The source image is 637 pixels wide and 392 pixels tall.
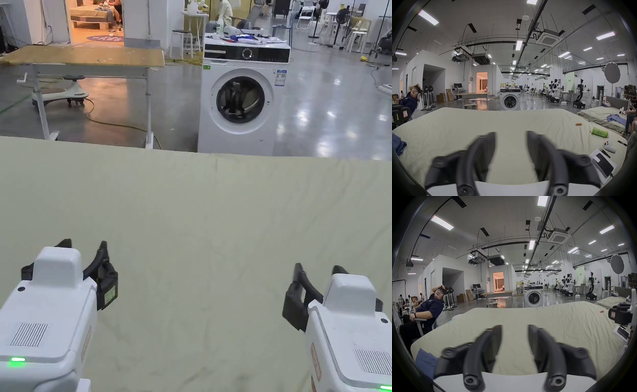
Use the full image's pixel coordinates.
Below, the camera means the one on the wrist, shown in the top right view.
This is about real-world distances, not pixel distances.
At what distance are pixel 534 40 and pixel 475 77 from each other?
632.5 centimetres

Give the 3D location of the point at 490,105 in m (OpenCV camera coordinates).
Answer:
(-1.176, 0.403, 3.700)

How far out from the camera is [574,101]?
3.318 m

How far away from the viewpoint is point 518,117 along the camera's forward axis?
78.0 centimetres

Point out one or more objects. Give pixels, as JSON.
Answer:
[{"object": "green bottle", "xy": [599, 132]}, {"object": "crumpled blue garment", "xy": [397, 144]}]

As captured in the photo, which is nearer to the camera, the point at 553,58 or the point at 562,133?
the point at 562,133

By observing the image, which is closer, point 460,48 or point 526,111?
point 526,111

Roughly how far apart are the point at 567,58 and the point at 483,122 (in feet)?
34.069

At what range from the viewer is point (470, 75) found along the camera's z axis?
5945mm

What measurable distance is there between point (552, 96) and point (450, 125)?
512.3cm

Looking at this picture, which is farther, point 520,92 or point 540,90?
point 540,90

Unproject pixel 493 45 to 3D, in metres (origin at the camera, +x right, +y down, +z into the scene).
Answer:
(-2.073, -5.231, 6.389)

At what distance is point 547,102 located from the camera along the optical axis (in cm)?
458.0

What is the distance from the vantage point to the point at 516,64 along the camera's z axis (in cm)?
809.8

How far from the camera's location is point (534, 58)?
8829mm

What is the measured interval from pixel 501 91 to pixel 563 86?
631.5cm

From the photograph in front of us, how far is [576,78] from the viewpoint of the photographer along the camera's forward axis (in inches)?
154.28

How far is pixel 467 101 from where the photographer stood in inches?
186.14
